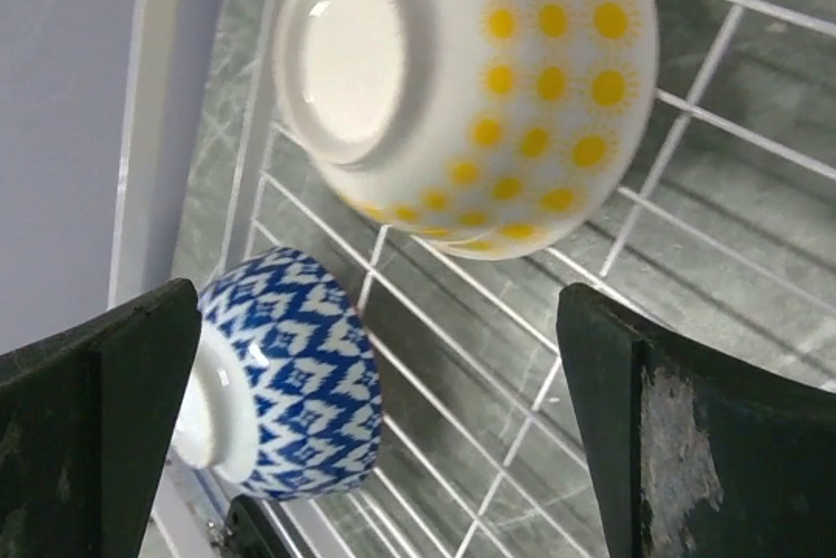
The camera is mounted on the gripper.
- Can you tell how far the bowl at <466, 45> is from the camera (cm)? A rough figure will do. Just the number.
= 14
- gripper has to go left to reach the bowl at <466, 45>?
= no
